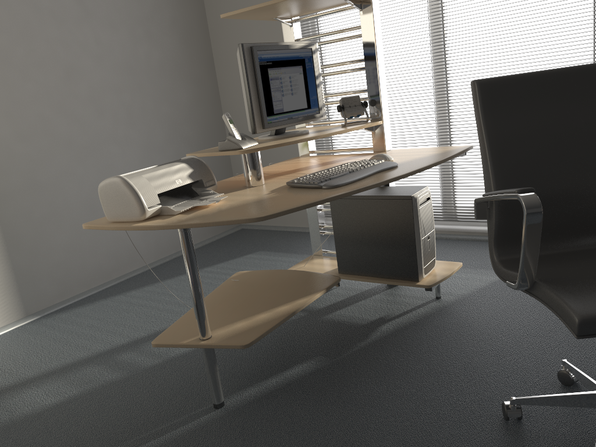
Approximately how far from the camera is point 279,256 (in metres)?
3.58

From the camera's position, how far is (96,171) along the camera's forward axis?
338cm

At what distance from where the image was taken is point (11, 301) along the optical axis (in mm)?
2967

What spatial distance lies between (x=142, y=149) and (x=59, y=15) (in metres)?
0.97

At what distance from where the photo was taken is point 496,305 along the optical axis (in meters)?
2.41

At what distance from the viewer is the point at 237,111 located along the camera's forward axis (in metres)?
4.22

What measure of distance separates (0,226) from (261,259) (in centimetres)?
159

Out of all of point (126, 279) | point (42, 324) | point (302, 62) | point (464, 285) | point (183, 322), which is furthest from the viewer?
point (126, 279)

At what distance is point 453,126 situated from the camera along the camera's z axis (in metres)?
3.44

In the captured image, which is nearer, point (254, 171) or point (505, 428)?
point (505, 428)

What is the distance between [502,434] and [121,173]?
2.86m

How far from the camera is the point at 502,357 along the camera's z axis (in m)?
1.98

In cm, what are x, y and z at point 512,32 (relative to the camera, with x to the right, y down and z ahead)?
(123, -110, 297)

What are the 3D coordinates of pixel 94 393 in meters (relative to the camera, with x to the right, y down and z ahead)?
(-0.84, 0.70, 2.13)

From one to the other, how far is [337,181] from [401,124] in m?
1.92

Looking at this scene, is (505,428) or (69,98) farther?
(69,98)

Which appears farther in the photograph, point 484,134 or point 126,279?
point 126,279

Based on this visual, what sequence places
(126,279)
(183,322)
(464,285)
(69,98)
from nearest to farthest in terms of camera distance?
(183,322) < (464,285) < (69,98) < (126,279)

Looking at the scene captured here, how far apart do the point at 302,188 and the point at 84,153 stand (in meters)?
1.97

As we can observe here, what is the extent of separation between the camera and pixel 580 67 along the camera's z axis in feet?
5.10

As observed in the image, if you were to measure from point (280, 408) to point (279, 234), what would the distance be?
2365mm

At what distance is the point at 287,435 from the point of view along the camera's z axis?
1702 mm

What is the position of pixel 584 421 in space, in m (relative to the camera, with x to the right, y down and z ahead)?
(0.87, 0.60, 1.57)
